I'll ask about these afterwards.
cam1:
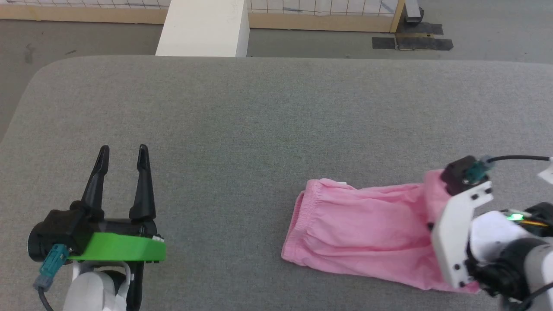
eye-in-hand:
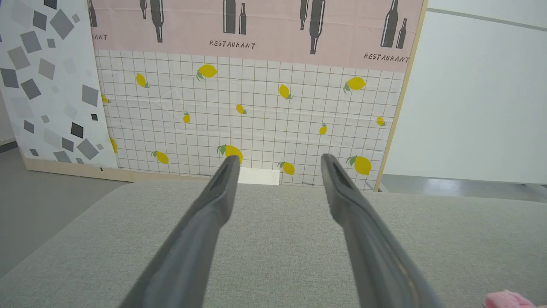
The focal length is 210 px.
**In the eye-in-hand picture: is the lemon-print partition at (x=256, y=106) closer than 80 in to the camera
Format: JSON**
{"value": true}

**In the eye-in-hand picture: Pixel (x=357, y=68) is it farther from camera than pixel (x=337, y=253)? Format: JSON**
{"value": true}

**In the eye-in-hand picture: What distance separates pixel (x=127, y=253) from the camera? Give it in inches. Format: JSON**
{"value_in": 10.5}

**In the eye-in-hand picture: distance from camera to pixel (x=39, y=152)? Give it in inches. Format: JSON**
{"value_in": 39.5}

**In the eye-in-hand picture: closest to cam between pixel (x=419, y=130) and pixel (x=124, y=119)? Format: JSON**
{"value": "pixel (x=124, y=119)"}

